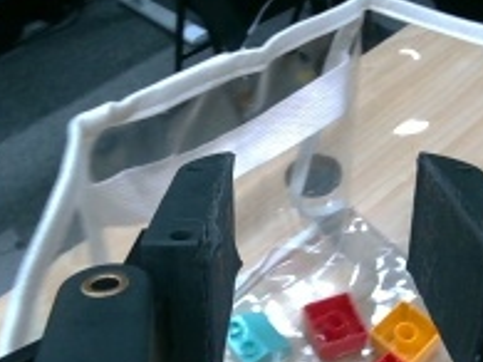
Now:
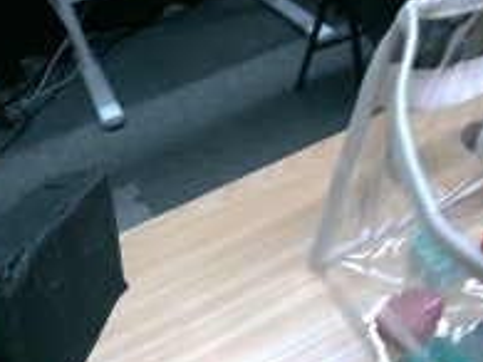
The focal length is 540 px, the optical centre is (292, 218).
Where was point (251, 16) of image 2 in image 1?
[120, 25]
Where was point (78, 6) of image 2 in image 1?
out of view
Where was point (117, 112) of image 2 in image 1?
out of view
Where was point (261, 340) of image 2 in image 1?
out of view
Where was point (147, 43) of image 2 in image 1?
[10, 69]
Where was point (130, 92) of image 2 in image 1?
out of view
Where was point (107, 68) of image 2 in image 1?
out of view
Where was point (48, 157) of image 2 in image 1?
out of view
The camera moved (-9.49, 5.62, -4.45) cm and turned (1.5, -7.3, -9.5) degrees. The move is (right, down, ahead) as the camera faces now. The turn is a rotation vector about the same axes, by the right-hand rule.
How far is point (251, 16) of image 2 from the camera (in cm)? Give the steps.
Match in image 1: (120, 25)
Lens distortion: small
Without the rotation = (120, 25) rotated by (-1.5, 7.3, 9.5) degrees = (225, 27)
Disparity in x = 225 - 251 = -26 px
Pixels from centre = 225 - 292 = -67 px
Depth = (focal length · move right - pixels from centre · move ahead) / disparity = (540 · (-9.49) - (-67) · (-4.45)) / (-26) = (-5124.6 - 298.15) / (-26) = -5422.75 / (-26) = 208.6 cm
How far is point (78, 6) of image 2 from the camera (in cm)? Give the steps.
Match in image 1: out of view, so can't triangulate
Estimated depth ≈ 186.1 cm
